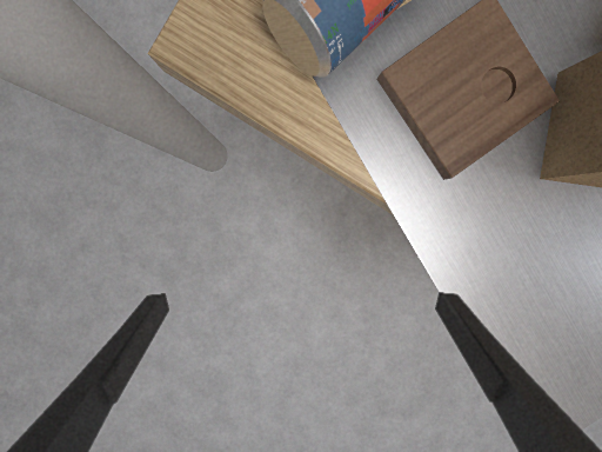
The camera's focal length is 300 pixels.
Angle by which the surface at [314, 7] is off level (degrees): 14
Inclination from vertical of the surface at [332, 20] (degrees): 56
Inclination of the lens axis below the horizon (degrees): 86
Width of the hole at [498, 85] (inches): 0.9
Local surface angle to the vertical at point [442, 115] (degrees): 90
